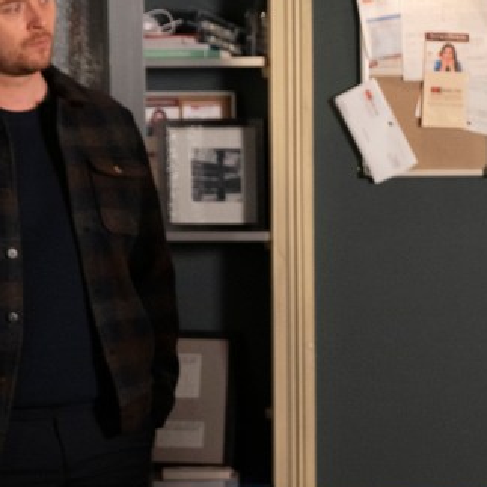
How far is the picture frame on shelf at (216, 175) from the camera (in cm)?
406.2
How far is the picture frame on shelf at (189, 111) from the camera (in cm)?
419.1
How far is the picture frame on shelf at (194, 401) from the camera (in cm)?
409.8
